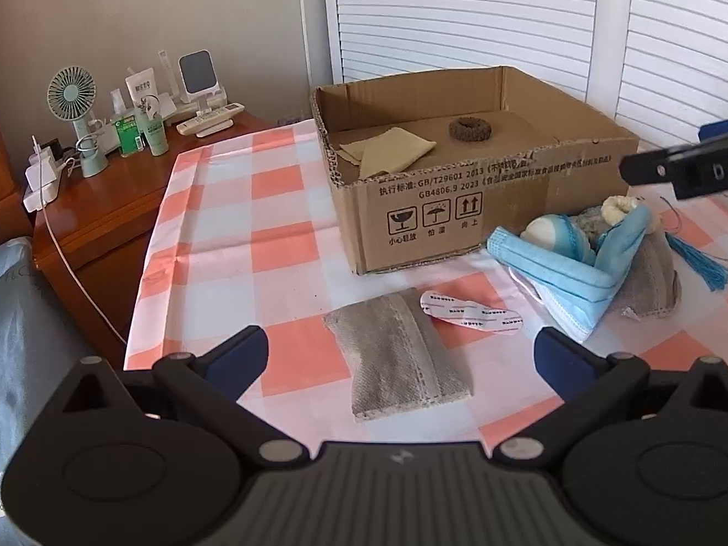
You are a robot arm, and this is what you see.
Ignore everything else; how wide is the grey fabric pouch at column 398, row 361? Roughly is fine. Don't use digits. six centimetres
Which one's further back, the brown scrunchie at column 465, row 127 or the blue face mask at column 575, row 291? the brown scrunchie
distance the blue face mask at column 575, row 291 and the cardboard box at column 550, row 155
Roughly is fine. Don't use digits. eleven centimetres
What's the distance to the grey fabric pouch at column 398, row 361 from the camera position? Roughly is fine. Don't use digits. twenty-two centimetres
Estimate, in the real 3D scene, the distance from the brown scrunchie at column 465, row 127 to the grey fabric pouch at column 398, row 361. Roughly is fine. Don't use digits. twenty-nine centimetres
